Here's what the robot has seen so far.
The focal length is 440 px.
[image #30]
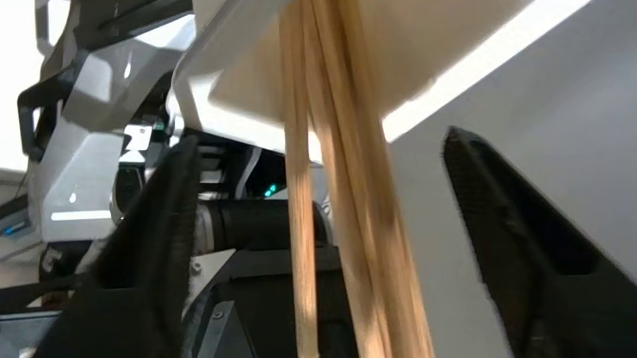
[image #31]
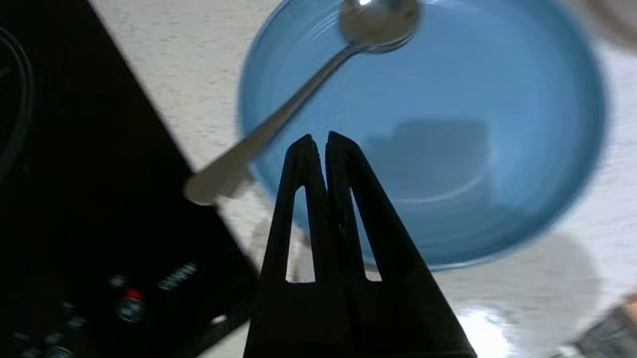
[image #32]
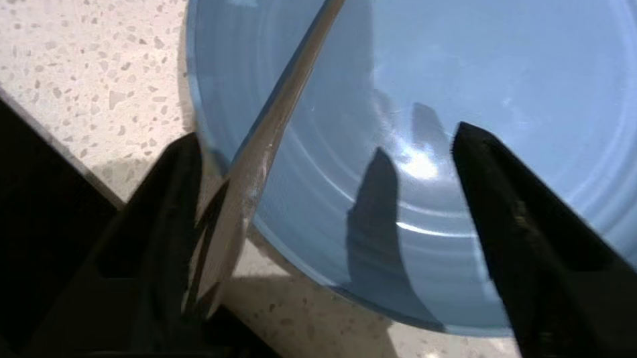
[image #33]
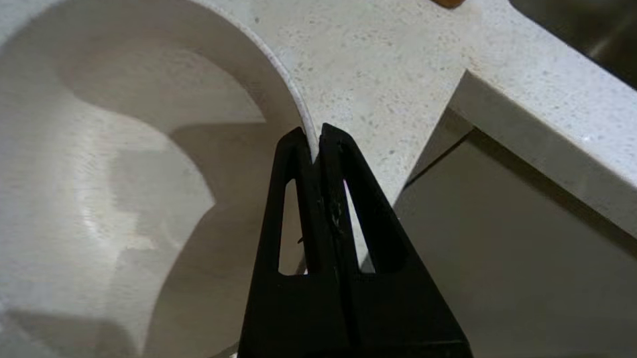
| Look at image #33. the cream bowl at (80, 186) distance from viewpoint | 17 cm |
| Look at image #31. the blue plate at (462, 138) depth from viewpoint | 25 cm |
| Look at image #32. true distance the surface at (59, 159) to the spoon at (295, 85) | 9 cm |
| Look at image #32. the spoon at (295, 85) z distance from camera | 15 cm |
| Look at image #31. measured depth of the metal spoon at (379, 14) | 26 cm |
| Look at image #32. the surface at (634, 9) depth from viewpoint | 17 cm |
